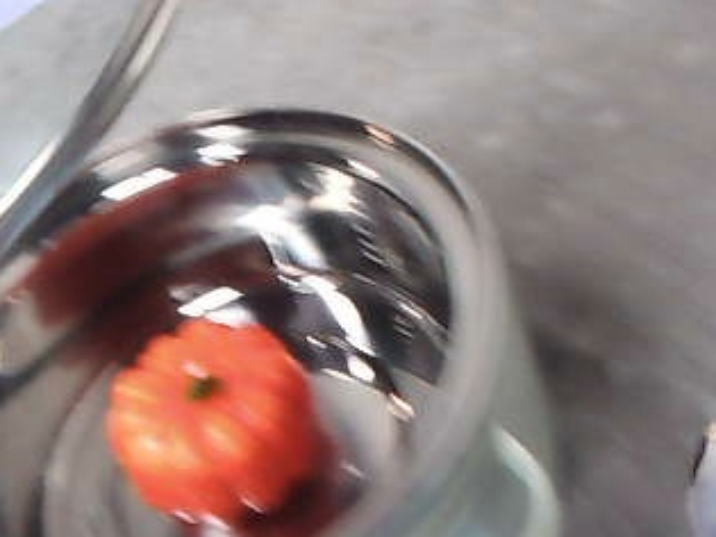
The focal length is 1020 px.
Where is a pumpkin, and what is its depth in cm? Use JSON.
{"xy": [212, 410], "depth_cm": 38.1}
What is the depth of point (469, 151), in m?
0.591
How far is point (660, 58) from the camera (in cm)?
59.7
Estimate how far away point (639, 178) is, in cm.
53.8
